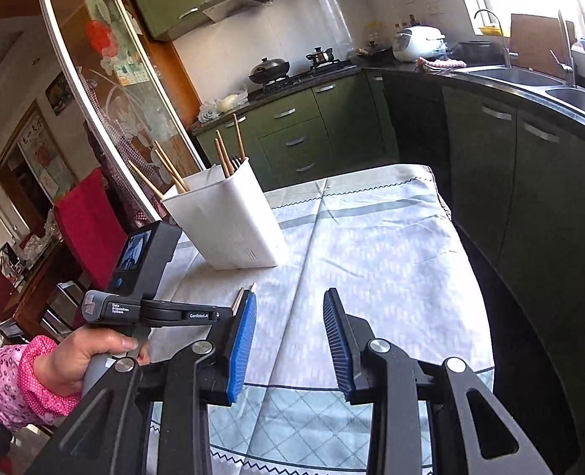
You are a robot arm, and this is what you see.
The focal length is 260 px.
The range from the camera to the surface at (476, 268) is 90.5 cm.
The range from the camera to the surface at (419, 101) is 97.1 cm.
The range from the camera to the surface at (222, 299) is 37.5 cm.
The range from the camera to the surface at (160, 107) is 131.6 cm.
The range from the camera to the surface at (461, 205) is 100.4 cm.
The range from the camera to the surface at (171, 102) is 144.5 cm.
